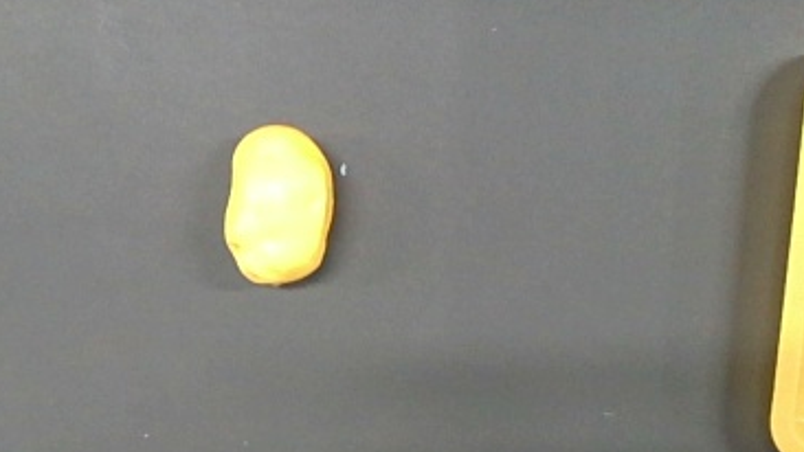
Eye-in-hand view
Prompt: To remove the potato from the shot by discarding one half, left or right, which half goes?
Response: left

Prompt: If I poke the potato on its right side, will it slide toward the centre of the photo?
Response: no

